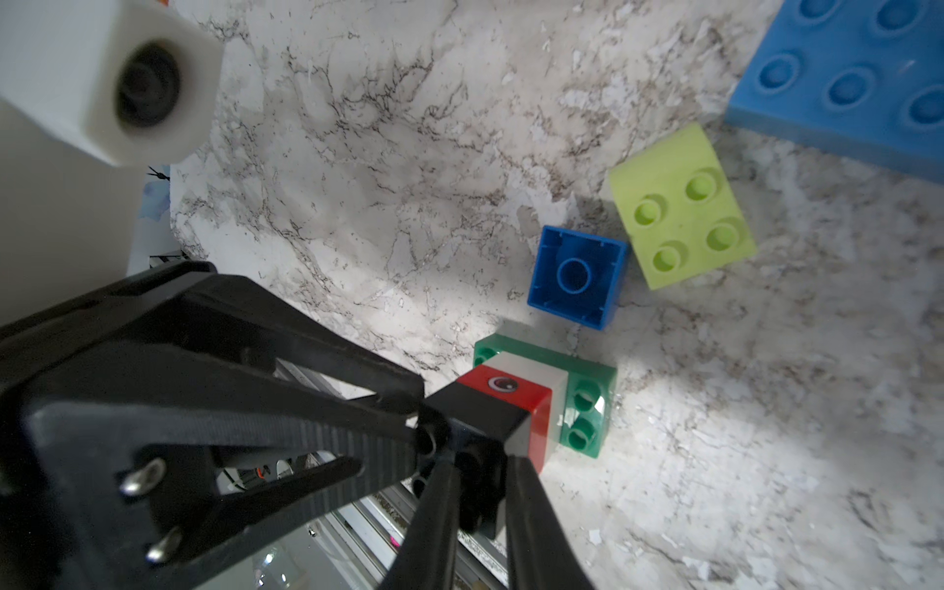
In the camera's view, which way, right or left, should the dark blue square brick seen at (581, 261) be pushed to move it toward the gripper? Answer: Left.
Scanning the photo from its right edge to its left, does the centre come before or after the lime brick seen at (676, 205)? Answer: After.
